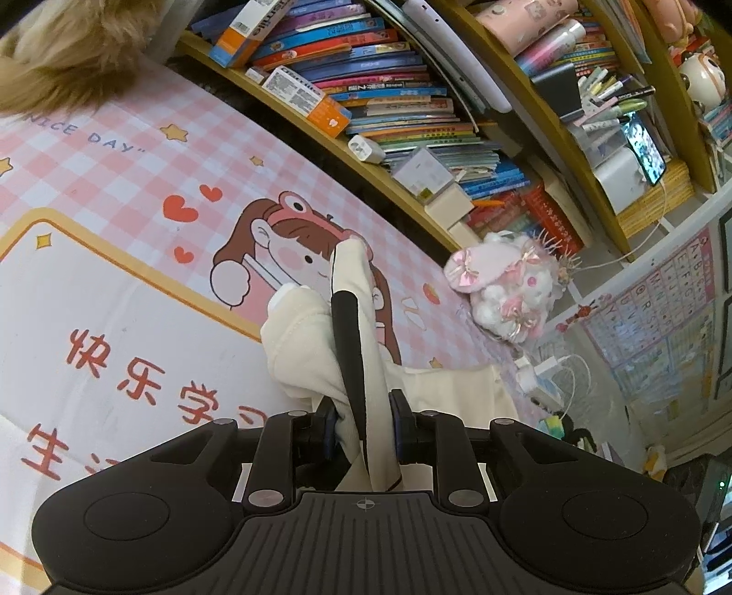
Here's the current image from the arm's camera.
Q: Which has the larger depth value, the pink checked desk mat seen at x=137, y=192 or the cream garment seen at x=311, y=339?
A: pink checked desk mat
Q: what's the real distance the pink checked desk mat seen at x=137, y=192 to the black trim strip seen at x=350, y=348
Use cm. Round it.
A: 23
Q: How long would a straight line from the cream garment seen at x=311, y=339 to the point at x=398, y=144 be in cm? Round it.
A: 50
